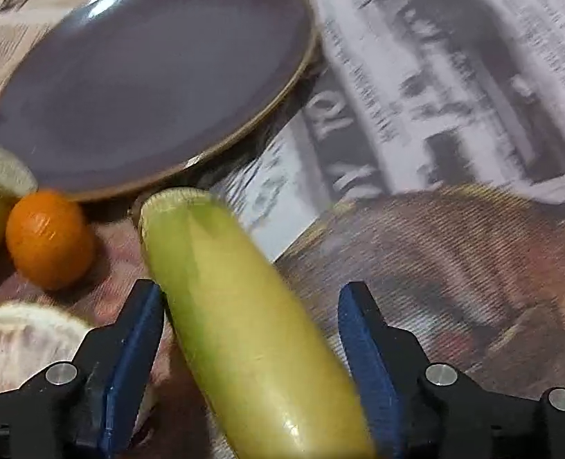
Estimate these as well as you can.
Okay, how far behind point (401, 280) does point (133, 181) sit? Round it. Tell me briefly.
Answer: Compared with point (401, 280), point (133, 181) is farther from the lens by 2 cm.
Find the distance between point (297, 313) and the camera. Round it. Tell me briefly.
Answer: Seen from the camera, point (297, 313) lies at a depth of 11 cm.
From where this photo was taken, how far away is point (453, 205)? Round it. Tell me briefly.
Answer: Point (453, 205) sits 15 cm from the camera.
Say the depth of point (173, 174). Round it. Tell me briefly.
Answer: Along the camera's viewing axis, point (173, 174) is 16 cm out.
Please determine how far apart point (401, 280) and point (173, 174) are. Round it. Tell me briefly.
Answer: The straight-line distance between point (401, 280) and point (173, 174) is 9 cm.
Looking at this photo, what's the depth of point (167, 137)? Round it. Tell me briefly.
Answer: Measured from the camera, point (167, 137) is 18 cm away.
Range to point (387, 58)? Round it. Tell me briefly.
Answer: Relative to the camera, point (387, 58) sits at a depth of 19 cm.
